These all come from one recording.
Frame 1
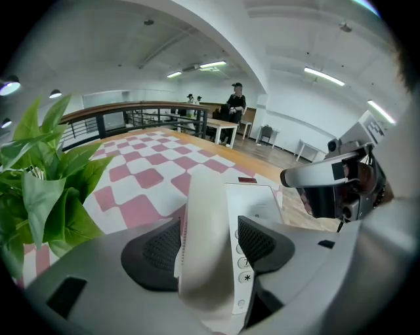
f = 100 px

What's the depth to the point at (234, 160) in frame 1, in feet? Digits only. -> 1.3
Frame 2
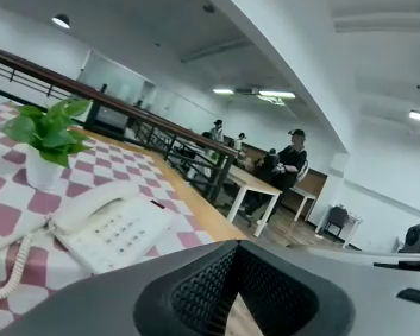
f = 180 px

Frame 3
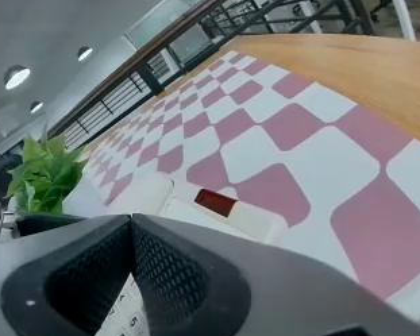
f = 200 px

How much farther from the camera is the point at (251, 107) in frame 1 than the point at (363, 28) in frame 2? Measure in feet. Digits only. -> 7.6
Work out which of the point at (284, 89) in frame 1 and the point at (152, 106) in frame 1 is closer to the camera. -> point at (152, 106) in frame 1
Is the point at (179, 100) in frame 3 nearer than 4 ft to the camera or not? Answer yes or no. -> Yes.
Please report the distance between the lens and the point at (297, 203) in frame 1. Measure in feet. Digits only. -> 3.9
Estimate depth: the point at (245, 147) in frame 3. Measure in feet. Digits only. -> 1.0
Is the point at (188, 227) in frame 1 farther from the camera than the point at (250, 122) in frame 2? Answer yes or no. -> No.
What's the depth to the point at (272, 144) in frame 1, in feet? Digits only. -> 12.4
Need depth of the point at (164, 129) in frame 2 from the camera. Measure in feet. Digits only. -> 4.5
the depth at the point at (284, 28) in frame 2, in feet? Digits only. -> 5.0
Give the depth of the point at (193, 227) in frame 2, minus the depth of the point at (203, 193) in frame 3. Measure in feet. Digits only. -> 1.2
